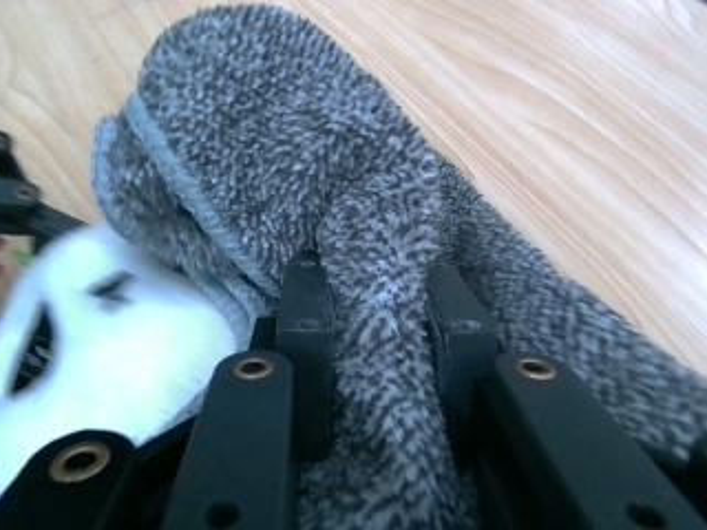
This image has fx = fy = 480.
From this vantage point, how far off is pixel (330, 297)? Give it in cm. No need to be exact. 9 centimetres
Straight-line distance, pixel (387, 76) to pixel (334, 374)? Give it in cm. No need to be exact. 23 centimetres
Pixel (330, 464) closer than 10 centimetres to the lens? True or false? true
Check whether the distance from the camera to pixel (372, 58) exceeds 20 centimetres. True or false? true
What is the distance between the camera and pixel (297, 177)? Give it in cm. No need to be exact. 9 centimetres
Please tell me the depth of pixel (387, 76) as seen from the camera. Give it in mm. 268 millimetres
